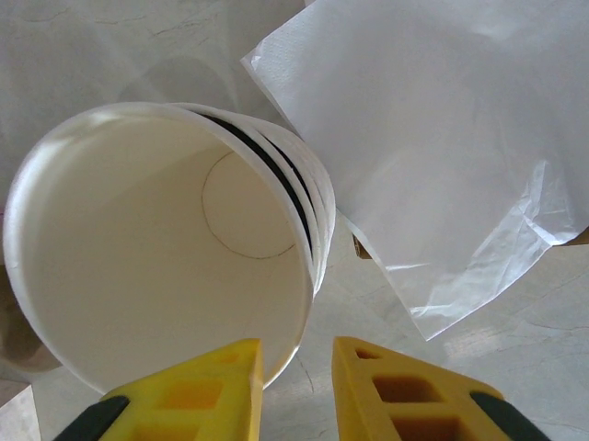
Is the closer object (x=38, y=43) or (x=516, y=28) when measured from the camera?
(x=516, y=28)

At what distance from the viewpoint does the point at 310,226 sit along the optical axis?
0.10 metres

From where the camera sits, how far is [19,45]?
0.990 ft

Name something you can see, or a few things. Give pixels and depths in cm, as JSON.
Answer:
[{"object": "top white paper cup", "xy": [156, 248], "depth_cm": 15.6}]

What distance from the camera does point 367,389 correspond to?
6.5 centimetres

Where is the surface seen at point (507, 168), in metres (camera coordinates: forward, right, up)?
(0.198, 0.120, 0.029)

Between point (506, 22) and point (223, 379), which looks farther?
point (506, 22)

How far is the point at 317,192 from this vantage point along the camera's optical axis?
13.0 centimetres

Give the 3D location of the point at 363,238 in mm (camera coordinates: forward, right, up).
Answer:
(190, 38, -9)

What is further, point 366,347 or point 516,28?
point 516,28

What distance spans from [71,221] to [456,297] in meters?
0.17

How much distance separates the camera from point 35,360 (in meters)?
0.28

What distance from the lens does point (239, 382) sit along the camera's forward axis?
0.224ft

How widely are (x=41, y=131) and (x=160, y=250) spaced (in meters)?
0.24

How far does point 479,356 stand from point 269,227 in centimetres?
20.9

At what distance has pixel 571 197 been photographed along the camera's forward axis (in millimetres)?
202

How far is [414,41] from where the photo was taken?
0.21 metres

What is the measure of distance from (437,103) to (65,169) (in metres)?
0.19
